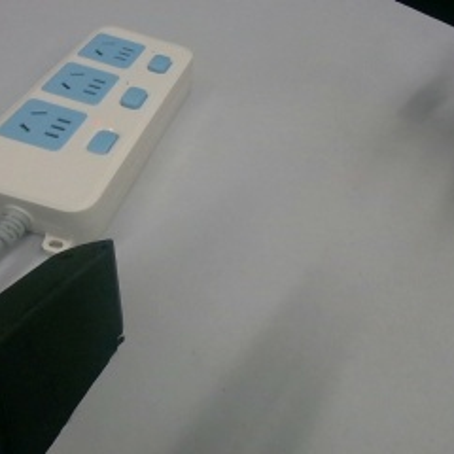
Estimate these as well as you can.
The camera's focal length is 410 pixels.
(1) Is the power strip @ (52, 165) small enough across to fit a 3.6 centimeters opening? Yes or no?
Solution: no
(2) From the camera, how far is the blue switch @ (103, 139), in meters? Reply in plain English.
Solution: In camera coordinates, the blue switch @ (103, 139) has a depth of 0.222 meters.
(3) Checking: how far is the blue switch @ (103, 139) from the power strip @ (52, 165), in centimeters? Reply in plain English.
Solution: The blue switch @ (103, 139) and the power strip @ (52, 165) are 3.1 centimeters apart.
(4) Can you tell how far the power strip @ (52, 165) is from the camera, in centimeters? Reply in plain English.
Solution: The distance between the lens and the power strip @ (52, 165) is 20.4 centimeters.
